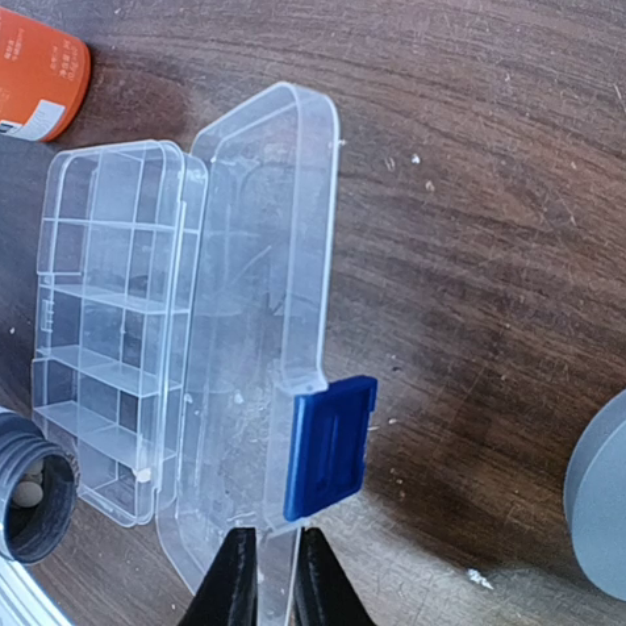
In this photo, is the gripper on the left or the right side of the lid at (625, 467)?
left
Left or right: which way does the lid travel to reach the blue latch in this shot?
left
